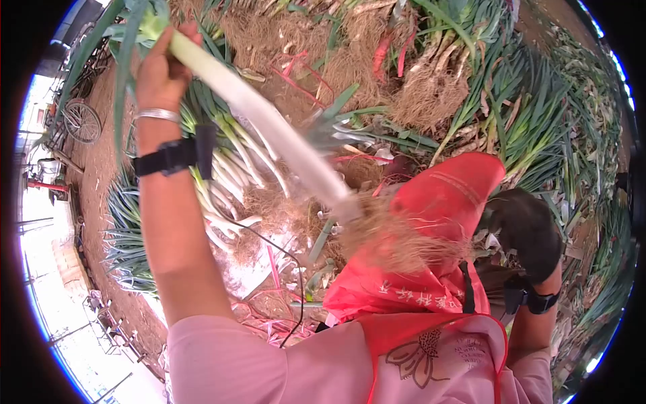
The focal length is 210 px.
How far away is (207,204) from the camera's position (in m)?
0.745

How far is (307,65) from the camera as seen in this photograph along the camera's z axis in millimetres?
673

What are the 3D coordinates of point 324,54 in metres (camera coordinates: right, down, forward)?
(-0.019, -0.538, 0.665)

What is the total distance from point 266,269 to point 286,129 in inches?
29.12

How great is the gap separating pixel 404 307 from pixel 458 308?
4.14 inches

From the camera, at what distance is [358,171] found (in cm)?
75.2

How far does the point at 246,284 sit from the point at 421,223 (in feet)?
2.700

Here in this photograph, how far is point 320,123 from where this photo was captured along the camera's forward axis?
29.36 inches

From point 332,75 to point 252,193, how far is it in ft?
1.683

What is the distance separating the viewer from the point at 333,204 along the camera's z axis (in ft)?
0.648

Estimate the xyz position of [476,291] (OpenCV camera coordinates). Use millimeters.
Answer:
(344, 225, 353)

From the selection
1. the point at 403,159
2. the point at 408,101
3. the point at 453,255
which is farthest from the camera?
the point at 403,159

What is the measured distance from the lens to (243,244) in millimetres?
790

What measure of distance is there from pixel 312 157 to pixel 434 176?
0.260m

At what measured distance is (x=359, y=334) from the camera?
0.212 m

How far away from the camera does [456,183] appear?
0.994 feet

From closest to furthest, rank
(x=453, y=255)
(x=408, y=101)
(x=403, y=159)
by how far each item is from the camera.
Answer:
1. (x=453, y=255)
2. (x=408, y=101)
3. (x=403, y=159)

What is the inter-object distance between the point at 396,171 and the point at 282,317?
0.791m

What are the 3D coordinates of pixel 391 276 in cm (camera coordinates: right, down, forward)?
(9.6, 12.6, 29.2)

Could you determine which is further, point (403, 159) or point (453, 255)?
point (403, 159)

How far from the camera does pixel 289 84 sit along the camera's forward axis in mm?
765
